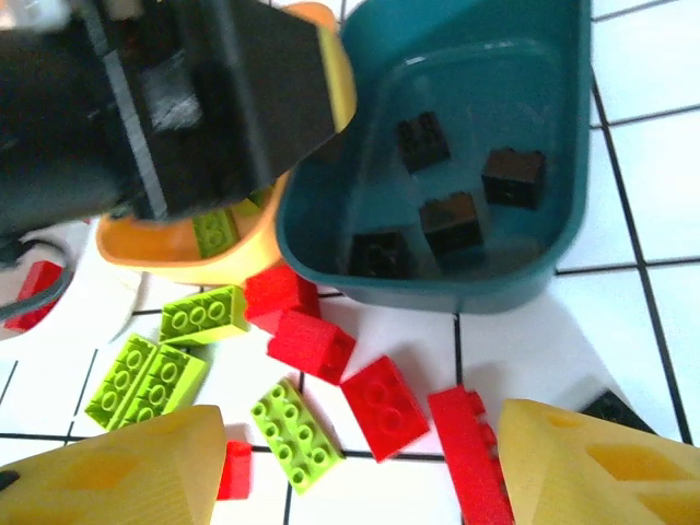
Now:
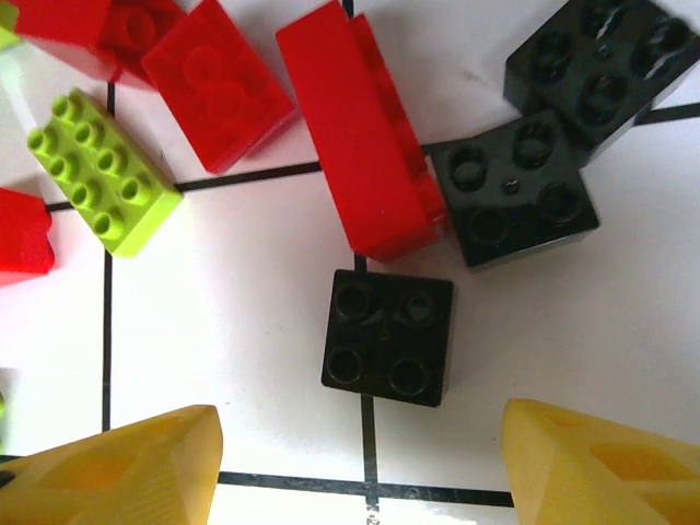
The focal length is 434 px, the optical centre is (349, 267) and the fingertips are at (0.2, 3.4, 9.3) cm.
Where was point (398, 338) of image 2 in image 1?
out of view
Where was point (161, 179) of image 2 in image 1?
[334, 448]
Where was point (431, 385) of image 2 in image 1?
out of view
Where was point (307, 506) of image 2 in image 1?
out of view
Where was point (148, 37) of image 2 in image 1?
[337, 358]
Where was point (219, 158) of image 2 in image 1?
[385, 457]
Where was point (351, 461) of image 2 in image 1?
out of view
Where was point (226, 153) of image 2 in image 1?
[390, 455]
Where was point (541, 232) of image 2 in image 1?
out of view
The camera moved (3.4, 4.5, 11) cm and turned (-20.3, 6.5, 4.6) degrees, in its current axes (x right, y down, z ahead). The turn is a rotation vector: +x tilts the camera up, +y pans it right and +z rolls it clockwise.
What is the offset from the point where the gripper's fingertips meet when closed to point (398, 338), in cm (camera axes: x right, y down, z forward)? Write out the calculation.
Same point in image 1: out of view, so can't triangulate
Depth by eye ~ 10.9 cm
Right of the camera = (x - centre x) * depth / focal length = (398 - 349) * 10.9 / 434 = 1.2 cm
Down from the camera = (y - centre y) * depth / focal length = (338 - 267) * 10.9 / 434 = 1.8 cm
Offset = (right, down, depth) - fingertips = (1.2, 1.8, 10.9) - (0.2, 3.4, 9.3) = (1.0, -1.6, 1.6) cm
Would the fingertips close on that exact spot? no
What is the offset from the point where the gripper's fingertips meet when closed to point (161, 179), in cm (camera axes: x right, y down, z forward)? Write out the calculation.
Same point in image 1: (334, 448)
Lens distortion: small
Corrected for the turn = (334, 448) rotated by (20.3, -6.5, -4.6) degrees = (295, 288)
Parallax in x = 295 - 161 = 134 px
Pixels from centre = 295 - 349 = -54 px
Depth = (focal length * move right - pixels from centre * move ahead) / parallax = (434 * 3.4 - (-54) * 11) / 134 = (1475.6 - (-594)) / 134 = 2069.6 / 134 = 15.4 cm
Right of the camera = (x - centre x) * depth / focal length = (161 - 349) * 15.4 / 434 = -6.7 cm
Down from the camera = (y - centre y) * depth / focal length = (179 - 267) * 15.4 / 434 = -3.1 cm
Offset = (right, down, depth) - fingertips = (-6.7, -3.1, 15.4) - (0.2, 3.4, 9.3) = (-6.9, -6.5, 6.1) cm
Would the fingertips close on that exact spot? no
